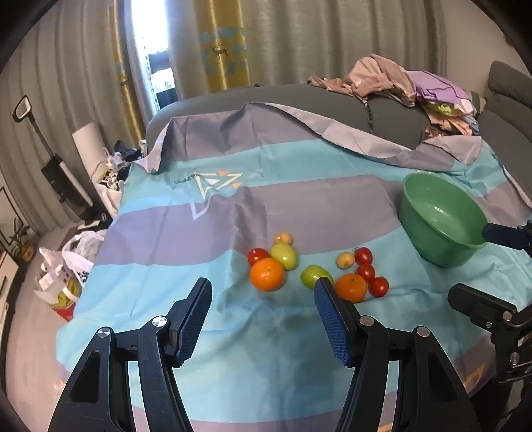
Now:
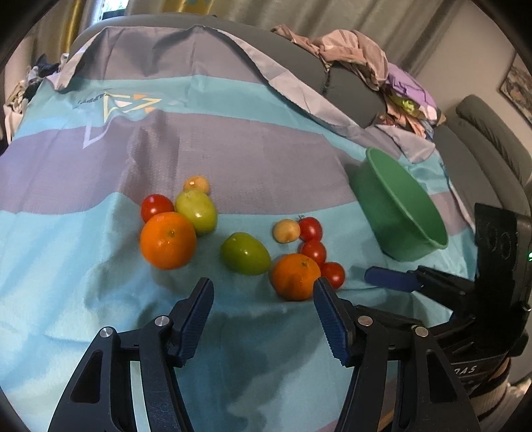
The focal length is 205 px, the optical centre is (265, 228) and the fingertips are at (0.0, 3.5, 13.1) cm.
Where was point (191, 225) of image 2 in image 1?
[281, 264]
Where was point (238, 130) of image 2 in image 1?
[306, 190]
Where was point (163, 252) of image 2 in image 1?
[264, 281]
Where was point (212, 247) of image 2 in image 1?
[296, 276]
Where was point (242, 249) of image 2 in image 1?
[312, 274]
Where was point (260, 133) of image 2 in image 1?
[323, 189]
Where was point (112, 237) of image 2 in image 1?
[232, 275]
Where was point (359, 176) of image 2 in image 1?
[402, 204]
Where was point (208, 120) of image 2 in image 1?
[283, 187]
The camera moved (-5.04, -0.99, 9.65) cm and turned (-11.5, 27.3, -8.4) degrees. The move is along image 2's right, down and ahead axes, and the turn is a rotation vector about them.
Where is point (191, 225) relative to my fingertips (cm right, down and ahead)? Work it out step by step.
In image 1: (281, 264)
Lens distortion: too large to triangulate
Estimated depth ≈ 15.6 cm
Right of the camera ≈ -5.9 cm
Down from the camera ≈ -0.2 cm
Offset = (right, down, depth) − fingertips = (-5.9, -0.2, 15.6) − (0.0, 3.5, 13.1) = (-5.9, -3.7, 2.5) cm
Between the fingers? no
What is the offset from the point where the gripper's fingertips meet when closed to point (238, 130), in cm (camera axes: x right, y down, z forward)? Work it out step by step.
In image 1: (306, 190)
Lens distortion: too large to triangulate
Estimated depth ≈ 27.8 cm
Right of the camera ≈ -4.0 cm
Down from the camera ≈ -14.5 cm
Offset = (right, down, depth) − fingertips = (-4.0, -14.5, 27.8) − (0.0, 3.5, 13.1) = (-4.0, -18.0, 14.7) cm
Between the fingers? no
